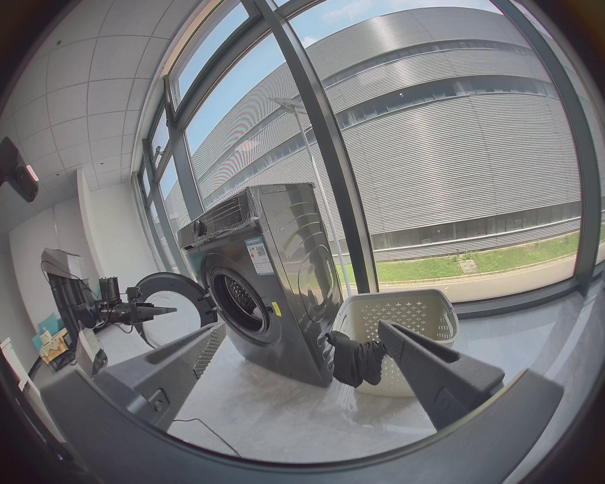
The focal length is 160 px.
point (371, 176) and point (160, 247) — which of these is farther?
point (160, 247)

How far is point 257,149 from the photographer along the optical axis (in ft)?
3.168

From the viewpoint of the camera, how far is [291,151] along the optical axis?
840 mm

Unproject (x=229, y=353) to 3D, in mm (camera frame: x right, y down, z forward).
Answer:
(-499, 768, 933)

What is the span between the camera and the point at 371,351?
390mm

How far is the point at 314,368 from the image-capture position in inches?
20.96

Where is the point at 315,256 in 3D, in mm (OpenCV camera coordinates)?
(53, 60, 630)

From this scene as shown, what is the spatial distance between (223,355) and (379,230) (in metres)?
1.252

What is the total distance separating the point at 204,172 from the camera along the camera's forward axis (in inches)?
53.59

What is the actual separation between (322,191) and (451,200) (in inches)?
23.19

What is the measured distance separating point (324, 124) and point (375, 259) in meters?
0.687

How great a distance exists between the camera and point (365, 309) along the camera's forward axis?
633 millimetres

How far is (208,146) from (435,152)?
5.420 ft

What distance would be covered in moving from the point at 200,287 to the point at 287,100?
1097 mm

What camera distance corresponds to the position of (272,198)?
46.5cm

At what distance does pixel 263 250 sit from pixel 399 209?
0.620 metres

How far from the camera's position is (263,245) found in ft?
1.375

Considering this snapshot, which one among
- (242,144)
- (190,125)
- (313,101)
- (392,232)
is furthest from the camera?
(190,125)

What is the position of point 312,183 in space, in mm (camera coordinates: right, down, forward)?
(44, -258, 705)

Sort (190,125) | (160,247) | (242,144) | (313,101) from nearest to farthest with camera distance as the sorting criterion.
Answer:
(313,101)
(242,144)
(190,125)
(160,247)

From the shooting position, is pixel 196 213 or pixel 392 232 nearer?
pixel 392 232

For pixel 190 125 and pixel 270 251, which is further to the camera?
pixel 190 125

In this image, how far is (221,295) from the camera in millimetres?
727
